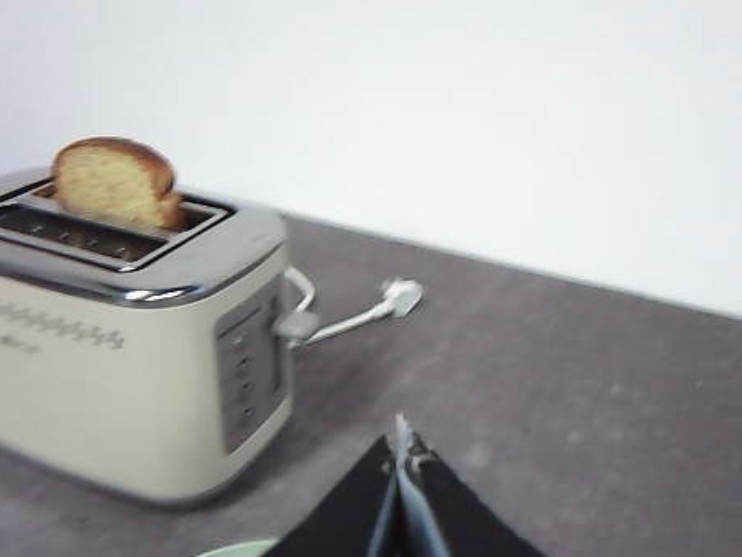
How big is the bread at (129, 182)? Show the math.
Physical size: about 9.2 cm
Endpoints: (52, 168), (172, 191)
Size in the image = sqrt((172 - 52)^2 + (191 - 168)^2) = 122 px
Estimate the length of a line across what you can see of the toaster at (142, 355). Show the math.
Physical size: about 18.3 cm
Endpoints: (116, 490), (167, 231)
Size in the image = sqrt((167 - 116)^2 + (490 - 231)^2) = 264 px
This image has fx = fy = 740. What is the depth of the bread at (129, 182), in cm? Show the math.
Depth = focal length * physical size / size in the image = 740 * 9.2 / 122 = 55.8 cm
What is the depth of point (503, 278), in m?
0.852
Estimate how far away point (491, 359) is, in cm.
70.6
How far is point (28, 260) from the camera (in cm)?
45.7
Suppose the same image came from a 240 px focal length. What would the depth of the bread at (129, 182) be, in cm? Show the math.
Depth = focal length * physical size / size in the image = 240 * 9.2 / 122 = 18.1 cm
